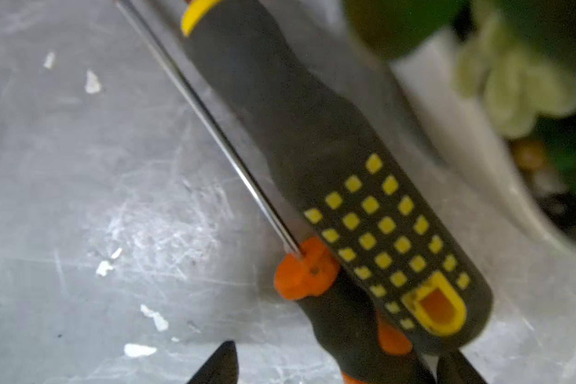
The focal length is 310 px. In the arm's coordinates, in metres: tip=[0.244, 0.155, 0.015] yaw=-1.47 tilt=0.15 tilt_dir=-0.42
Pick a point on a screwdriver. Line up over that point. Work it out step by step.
Screwdriver: pixel (389, 381)
Spot straight below the gripper: (327, 355)
Gap right in the image ≈ 0.016 m
Gap up in the image ≈ 0.002 m
Image right, in the arm's axes = (cos(yaw), sin(yaw)) = (cos(-1.47), sin(-1.47)) = (0.101, -0.995)
Image up, in the arm's axes = (-sin(yaw), cos(yaw)) = (0.995, 0.101)
Move = gap right * image right + gap up * image up = 0.016 * (0.101, -0.995) + 0.002 * (0.995, 0.101) = (0.004, -0.016) m
Target = tip + move = (0.244, 0.155) + (0.004, -0.016) = (0.248, 0.139) m
Length of the move = sqrt(0.004^2 + (-0.016)^2) = 0.016 m
Lined up before moving (within 0.02 m)? 0.016 < 0.02, so yes
